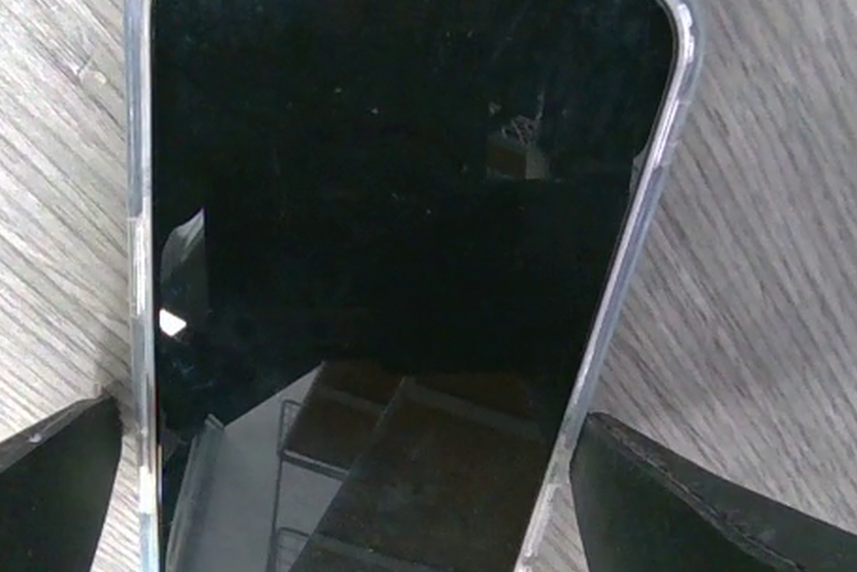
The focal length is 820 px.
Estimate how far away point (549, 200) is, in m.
0.120
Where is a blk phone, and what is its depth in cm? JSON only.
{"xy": [408, 76], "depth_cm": 10.8}
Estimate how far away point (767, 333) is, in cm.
14.1
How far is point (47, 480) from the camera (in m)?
0.118
